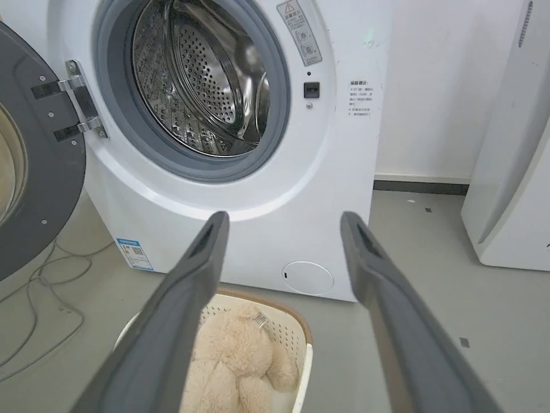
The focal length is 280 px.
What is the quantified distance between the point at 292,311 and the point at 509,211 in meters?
0.519

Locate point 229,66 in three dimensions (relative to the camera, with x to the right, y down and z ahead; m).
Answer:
(-0.127, -0.388, 0.777)

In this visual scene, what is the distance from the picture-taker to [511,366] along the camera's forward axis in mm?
516

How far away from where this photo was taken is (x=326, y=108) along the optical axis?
1.338ft

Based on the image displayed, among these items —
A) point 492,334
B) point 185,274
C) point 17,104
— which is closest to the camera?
point 185,274

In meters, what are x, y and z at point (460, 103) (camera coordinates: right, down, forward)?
(0.535, -0.298, 0.792)

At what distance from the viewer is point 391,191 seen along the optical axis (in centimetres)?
102.1

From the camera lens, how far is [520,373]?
1.652 feet

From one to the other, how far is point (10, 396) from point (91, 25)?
73.6cm

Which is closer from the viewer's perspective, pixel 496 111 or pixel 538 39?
pixel 538 39

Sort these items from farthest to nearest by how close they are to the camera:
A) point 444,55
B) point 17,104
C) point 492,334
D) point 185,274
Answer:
1. point 444,55
2. point 492,334
3. point 17,104
4. point 185,274

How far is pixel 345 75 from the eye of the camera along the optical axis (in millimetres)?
359

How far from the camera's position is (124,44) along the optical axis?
478mm

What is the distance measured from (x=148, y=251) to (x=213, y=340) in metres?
0.331

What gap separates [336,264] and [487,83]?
667 millimetres

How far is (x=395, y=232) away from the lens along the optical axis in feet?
2.797

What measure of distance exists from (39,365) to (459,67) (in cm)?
126.9

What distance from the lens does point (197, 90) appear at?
81.8 cm

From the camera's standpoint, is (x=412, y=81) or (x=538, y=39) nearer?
(x=538, y=39)

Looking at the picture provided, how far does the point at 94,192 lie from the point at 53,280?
1.357ft

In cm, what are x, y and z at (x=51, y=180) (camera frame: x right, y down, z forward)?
(-39.4, -4.6, 49.3)

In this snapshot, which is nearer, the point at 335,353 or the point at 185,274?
the point at 185,274

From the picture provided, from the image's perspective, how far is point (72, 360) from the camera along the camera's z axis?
2.019 ft
